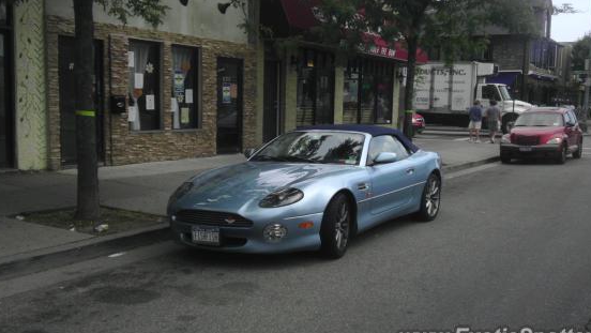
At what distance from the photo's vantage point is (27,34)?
10721mm

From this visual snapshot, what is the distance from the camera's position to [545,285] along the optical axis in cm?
561

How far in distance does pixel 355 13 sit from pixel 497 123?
1273 cm

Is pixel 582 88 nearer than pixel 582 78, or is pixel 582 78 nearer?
pixel 582 78

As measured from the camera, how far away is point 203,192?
6.43 m

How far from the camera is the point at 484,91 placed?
102 ft

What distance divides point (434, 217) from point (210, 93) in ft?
23.7

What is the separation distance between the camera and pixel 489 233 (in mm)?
7877

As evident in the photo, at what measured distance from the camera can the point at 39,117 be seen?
11032 millimetres

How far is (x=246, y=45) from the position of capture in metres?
15.4

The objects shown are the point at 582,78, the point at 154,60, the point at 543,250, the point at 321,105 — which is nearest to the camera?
the point at 543,250

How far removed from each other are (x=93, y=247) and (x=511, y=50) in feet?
133

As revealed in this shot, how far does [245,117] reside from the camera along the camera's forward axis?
15.6 metres

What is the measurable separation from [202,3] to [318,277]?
9.80 meters

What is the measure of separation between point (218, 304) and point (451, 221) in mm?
4668

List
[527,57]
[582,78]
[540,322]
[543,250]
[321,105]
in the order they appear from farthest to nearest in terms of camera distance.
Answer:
[527,57] → [582,78] → [321,105] → [543,250] → [540,322]

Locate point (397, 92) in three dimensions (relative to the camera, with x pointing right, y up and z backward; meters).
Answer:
(3.79, 2.74, -23.37)

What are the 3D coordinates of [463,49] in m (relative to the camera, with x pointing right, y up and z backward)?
(4.11, 2.86, -15.43)

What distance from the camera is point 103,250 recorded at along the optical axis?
22.2 ft

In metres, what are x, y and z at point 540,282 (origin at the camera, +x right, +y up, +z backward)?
(2.23, -1.06, -5.71)

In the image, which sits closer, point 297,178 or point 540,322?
point 540,322

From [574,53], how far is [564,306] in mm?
51649

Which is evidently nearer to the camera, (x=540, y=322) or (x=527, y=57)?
(x=540, y=322)
